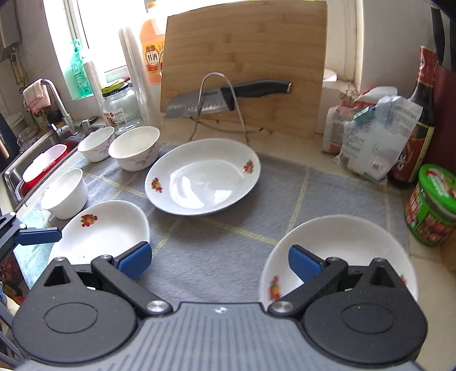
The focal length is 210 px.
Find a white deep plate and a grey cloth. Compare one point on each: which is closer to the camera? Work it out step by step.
White deep plate: pixel (201, 177), depth ≈ 35.1 cm
Grey cloth: pixel (211, 258), depth ≈ 24.8 cm
Compare the depths: 24.8 < 35.1
Closer: grey cloth
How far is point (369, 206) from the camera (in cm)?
26.1
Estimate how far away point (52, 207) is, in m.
0.283
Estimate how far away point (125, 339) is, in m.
0.039
